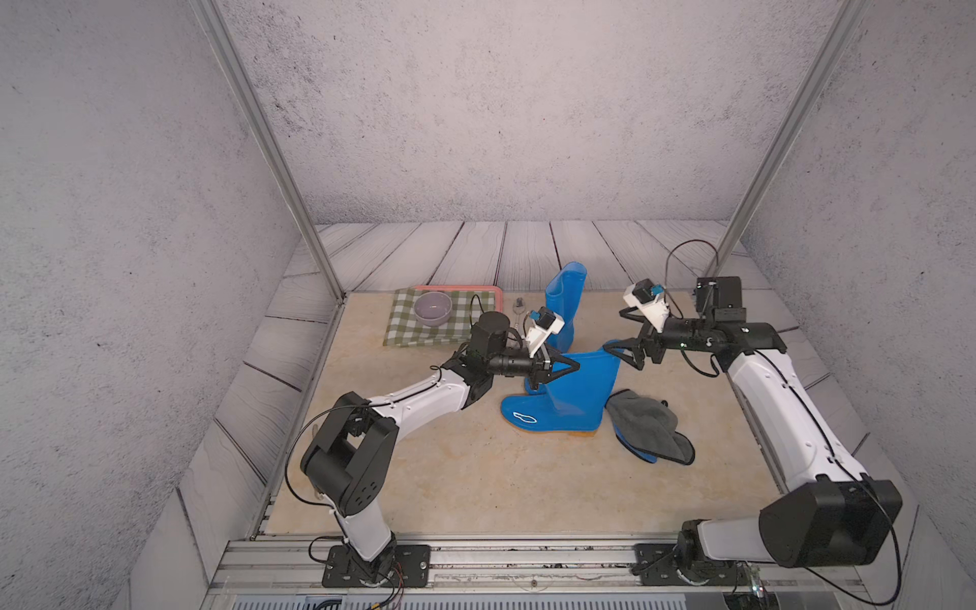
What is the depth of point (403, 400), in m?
0.539
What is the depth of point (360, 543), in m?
0.586
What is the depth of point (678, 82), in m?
0.817
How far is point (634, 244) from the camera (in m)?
1.143
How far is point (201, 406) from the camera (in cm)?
69.8
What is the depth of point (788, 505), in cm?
42.7
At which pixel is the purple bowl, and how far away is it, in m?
(430, 309), 1.142 m
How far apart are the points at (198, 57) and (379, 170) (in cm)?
37.6
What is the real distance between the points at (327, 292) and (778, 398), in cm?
117.6
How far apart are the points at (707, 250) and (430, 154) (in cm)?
85.0
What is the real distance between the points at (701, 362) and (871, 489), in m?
0.694
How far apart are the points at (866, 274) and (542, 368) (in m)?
0.625
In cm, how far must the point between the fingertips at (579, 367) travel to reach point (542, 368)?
9.7
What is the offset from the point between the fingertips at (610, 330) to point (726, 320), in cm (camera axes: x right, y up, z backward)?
13.6, 1.9, 15.6
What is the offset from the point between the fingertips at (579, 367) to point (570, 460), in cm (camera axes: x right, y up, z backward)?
0.7, -23.0, -12.7
